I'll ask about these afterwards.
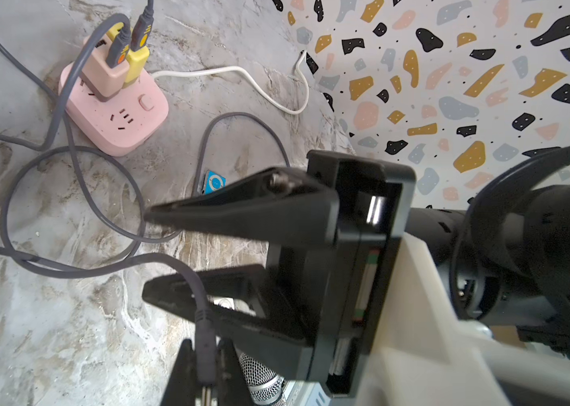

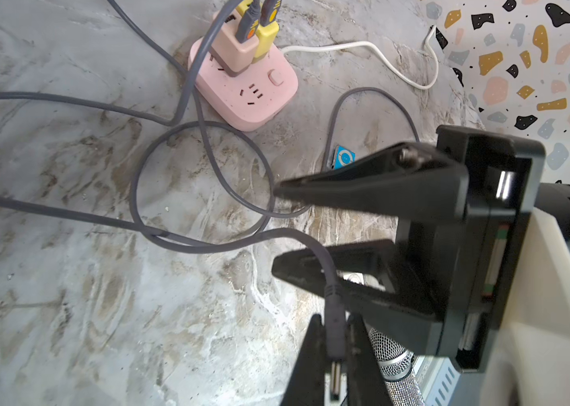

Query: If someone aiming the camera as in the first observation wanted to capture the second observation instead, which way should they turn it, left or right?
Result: left
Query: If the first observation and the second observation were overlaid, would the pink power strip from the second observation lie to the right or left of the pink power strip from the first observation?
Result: right
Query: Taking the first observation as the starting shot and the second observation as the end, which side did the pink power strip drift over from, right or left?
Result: left
